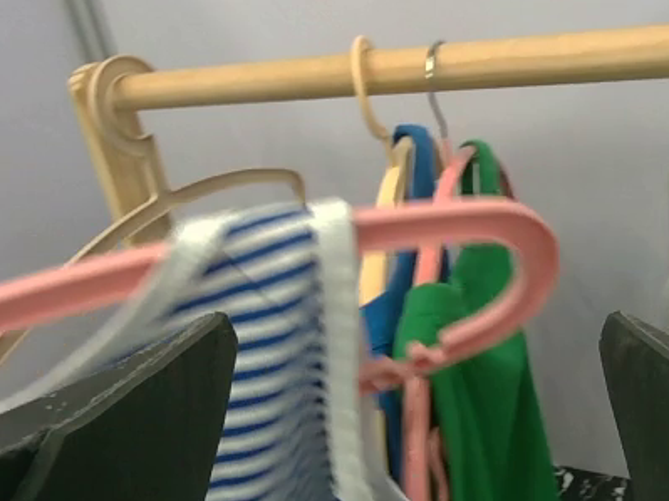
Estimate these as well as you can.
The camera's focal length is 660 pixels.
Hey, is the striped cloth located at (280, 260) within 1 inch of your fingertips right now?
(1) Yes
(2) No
(2) No
